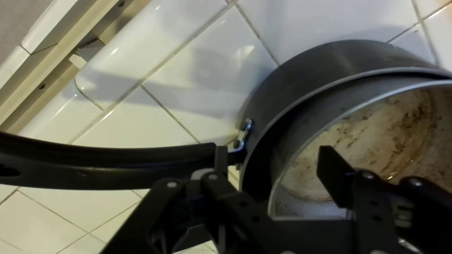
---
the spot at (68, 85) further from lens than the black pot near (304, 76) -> yes
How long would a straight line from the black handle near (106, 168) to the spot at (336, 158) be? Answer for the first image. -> about 13.6cm
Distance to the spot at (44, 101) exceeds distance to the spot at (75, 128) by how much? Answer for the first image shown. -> about 13.6cm
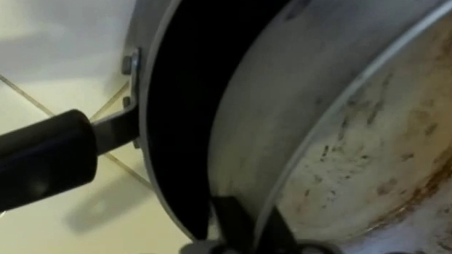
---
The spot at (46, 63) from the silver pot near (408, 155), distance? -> about 17.5cm
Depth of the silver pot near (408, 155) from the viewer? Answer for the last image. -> about 23.5cm
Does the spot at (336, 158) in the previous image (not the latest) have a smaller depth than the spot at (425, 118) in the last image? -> yes
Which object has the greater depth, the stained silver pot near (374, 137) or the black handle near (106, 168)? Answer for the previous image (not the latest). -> the stained silver pot
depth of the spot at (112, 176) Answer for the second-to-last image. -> about 16.1cm
